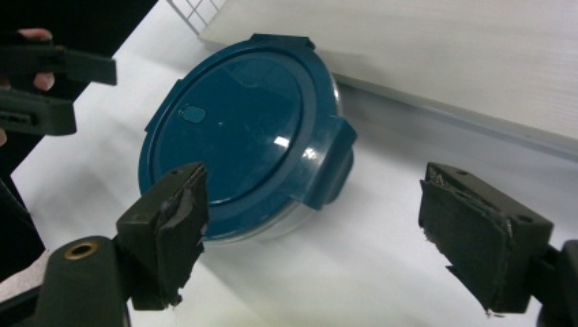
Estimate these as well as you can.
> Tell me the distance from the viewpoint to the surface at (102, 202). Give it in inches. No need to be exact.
13 in
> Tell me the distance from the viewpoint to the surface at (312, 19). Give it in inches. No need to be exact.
11 in
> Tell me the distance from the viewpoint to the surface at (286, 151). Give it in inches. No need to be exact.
6 in
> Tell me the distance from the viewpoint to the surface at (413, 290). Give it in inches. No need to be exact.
7 in
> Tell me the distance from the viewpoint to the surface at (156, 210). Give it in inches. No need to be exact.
3 in
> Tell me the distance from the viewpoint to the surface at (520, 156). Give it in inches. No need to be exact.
7 in
